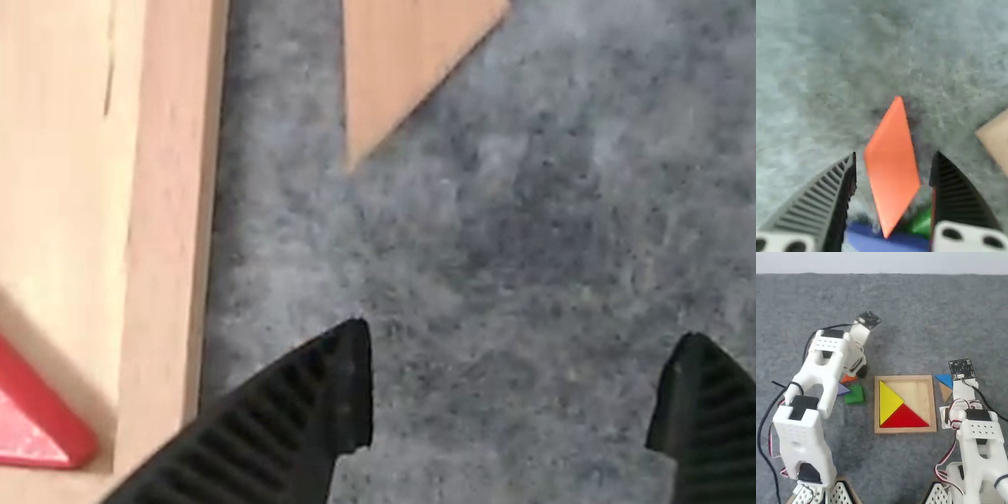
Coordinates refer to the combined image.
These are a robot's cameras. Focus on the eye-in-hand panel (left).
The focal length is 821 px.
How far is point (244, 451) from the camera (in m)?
0.096
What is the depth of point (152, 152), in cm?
12.0
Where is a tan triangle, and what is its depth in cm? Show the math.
Pixel: (402, 17)
Endpoints: (342, 4), (510, 0)
Size in the image = √((510 - 342)² + (4 - 0)²) = 168 px
Physical size ≈ 2.5 cm
Distance from the camera = focal length × physical size / size in the image = 821 × 2.5 / 168 = 12.2 cm
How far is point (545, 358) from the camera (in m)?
0.135
